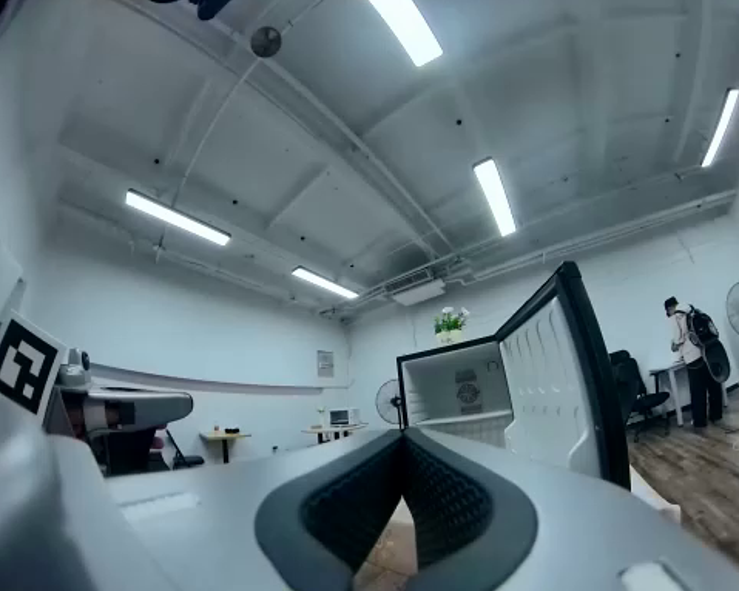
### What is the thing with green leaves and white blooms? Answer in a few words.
A potted flowering plant

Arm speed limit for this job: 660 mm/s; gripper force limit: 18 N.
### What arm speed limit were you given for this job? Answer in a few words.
660 mm/s

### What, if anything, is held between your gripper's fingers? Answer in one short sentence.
My gripper isn't holding anything.

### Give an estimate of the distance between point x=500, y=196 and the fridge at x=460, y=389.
Looks like 2.05 m.

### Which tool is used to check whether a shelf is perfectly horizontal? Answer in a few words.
A spirit level

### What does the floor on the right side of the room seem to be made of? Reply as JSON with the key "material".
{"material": "wood or wood-look planks"}

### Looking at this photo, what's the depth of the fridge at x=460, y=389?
Roughly 0.88 m from the viewpoint.

